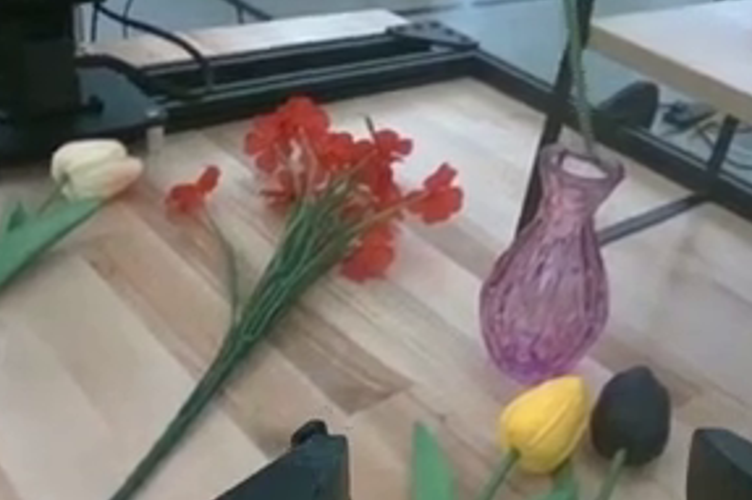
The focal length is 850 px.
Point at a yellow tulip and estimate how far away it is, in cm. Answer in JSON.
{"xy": [546, 417], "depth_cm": 35.7}
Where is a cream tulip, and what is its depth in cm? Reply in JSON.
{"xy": [90, 171], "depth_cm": 47.7}
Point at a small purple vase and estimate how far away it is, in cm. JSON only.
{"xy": [546, 291], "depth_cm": 39.2}
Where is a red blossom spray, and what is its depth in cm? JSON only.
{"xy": [334, 171], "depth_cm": 50.9}
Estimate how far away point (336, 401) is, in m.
0.39
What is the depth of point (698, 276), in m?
0.53
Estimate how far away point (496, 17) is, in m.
3.73
